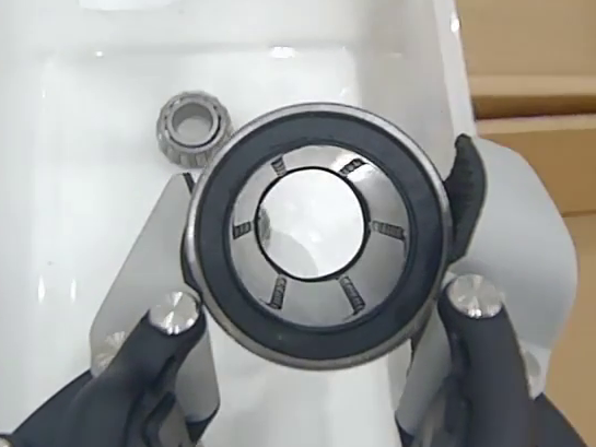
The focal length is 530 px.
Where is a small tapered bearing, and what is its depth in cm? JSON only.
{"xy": [187, 133], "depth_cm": 26.7}
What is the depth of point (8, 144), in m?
0.264
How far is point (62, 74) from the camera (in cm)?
27.6
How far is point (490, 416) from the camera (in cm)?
7.1
